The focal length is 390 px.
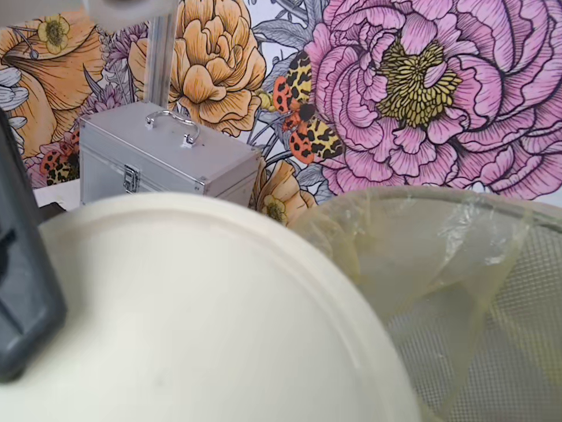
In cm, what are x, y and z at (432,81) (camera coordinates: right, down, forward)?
(16.6, -14.2, 53.4)

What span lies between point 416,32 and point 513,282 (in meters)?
0.303

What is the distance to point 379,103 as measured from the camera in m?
0.574

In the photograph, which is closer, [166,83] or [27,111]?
[27,111]

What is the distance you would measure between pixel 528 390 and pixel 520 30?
1.048ft

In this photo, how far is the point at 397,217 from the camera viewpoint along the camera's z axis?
321mm

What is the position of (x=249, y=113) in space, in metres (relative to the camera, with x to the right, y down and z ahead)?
(-0.060, -0.158, 0.696)

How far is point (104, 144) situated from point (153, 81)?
27.2 centimetres

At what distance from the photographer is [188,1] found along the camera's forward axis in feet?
2.315

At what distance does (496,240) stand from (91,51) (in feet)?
2.120

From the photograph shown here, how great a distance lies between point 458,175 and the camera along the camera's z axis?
1.794 feet

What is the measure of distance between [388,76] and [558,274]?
0.989ft

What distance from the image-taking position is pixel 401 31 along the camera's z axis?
53.6 cm

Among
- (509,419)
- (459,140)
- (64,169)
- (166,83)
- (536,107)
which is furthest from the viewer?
(166,83)

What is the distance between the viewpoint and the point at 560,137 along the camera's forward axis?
486 millimetres

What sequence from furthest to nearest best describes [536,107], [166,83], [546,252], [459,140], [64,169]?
[166,83], [64,169], [459,140], [536,107], [546,252]

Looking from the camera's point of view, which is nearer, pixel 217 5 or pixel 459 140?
pixel 459 140

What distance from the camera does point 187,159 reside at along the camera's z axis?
532 millimetres

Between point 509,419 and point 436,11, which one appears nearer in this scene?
point 509,419

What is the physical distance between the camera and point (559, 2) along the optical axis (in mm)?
458

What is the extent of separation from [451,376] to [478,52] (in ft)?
1.042

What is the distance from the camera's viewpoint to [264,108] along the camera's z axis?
26.61 inches

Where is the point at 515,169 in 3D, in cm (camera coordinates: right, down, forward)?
(23.7, -4.2, 51.5)
